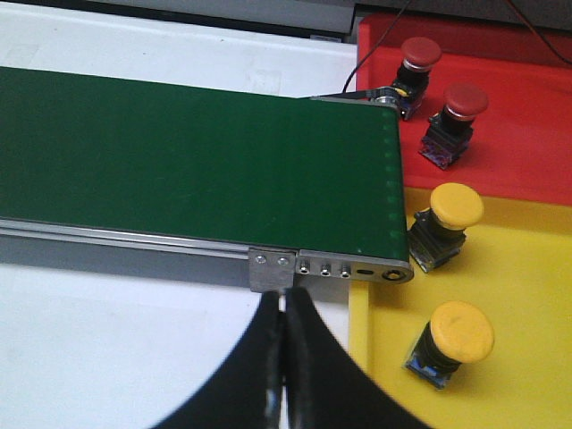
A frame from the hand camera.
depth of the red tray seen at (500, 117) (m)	0.479
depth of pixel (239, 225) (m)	0.306
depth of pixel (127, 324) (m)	0.335
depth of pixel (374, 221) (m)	0.314
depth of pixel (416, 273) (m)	0.367
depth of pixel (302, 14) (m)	0.533
